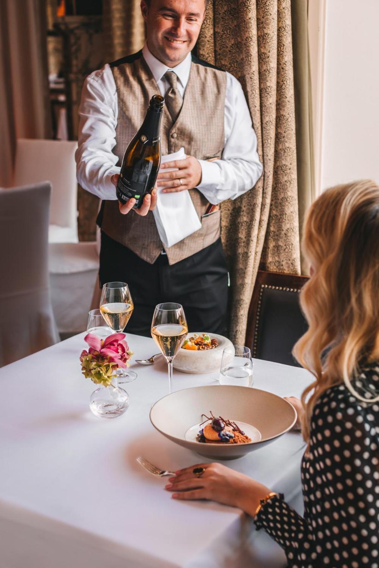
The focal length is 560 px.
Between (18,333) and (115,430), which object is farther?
(18,333)

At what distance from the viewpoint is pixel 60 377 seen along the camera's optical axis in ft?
4.28

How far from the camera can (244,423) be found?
106 cm

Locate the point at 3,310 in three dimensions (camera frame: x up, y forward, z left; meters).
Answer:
(-0.11, 2.38, 0.79)

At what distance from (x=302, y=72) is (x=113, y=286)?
4.27 ft

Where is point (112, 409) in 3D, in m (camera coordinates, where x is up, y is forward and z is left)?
(-0.25, 1.12, 0.15)

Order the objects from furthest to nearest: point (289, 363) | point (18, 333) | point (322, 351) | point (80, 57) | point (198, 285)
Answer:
point (80, 57) → point (18, 333) → point (198, 285) → point (289, 363) → point (322, 351)

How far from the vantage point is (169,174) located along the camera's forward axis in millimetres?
1778

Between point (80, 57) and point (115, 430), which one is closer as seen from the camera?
point (115, 430)

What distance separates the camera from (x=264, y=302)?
1.74 meters

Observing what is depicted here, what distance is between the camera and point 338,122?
224cm

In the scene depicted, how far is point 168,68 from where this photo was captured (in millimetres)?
1907

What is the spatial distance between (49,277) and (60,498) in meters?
2.11

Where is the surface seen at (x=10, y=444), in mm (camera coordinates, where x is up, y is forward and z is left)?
(-291, 1019, 324)

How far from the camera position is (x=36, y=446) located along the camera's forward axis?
3.32 ft

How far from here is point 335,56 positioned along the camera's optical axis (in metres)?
2.19

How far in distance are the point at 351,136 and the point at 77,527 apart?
188cm

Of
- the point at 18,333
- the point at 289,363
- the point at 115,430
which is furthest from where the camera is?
the point at 18,333

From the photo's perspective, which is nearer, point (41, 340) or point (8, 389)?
point (8, 389)

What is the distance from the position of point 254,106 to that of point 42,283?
3.85 feet

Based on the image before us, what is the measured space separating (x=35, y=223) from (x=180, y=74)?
872 mm

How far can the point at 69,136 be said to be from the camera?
443 cm

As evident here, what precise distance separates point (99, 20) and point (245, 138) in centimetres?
266
